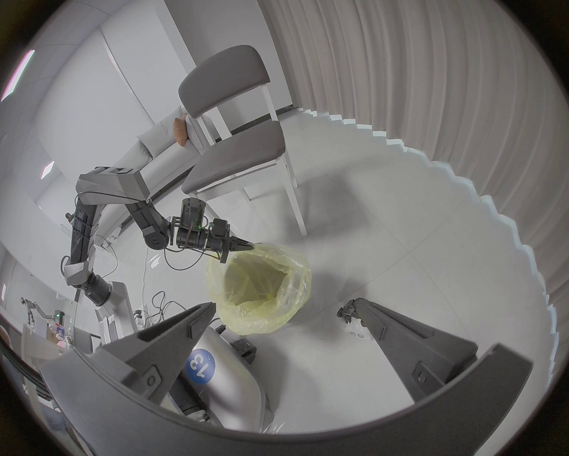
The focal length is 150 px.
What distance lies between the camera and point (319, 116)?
1.681 metres

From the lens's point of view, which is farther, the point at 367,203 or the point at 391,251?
the point at 367,203

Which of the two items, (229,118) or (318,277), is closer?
(318,277)

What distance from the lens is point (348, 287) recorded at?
0.534 m

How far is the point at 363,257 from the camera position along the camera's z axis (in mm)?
576

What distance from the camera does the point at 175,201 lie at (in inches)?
57.36

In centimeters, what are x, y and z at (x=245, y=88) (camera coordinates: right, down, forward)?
(-15.8, -57.6, 48.6)

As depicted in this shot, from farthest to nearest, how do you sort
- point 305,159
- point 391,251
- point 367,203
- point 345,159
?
point 305,159, point 345,159, point 367,203, point 391,251

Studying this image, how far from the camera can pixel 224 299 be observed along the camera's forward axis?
1.268 ft

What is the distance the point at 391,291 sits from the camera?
46.7cm

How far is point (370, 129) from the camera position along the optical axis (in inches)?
45.49

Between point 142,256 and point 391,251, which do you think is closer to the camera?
point 391,251

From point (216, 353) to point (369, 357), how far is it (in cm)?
48.1

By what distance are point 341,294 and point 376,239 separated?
28.1cm

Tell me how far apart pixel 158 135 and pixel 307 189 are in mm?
2080

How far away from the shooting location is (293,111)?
6.968ft

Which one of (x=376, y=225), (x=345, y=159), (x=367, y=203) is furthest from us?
(x=345, y=159)

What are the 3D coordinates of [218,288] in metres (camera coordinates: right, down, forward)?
(-0.187, 0.172, 0.406)

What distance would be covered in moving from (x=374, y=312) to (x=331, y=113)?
1.989 meters

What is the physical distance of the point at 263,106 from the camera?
1985 mm

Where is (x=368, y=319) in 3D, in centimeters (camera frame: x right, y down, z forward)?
(5.1, 5.5, 7.8)

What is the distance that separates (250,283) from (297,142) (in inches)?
52.78

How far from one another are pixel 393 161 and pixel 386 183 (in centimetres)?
24.1
